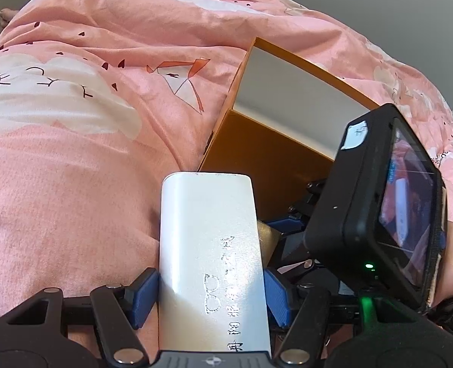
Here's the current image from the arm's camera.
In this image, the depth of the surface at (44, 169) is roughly 0.130 metres.
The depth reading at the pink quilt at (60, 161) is 0.143 metres.
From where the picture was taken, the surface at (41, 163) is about 0.133 metres away.
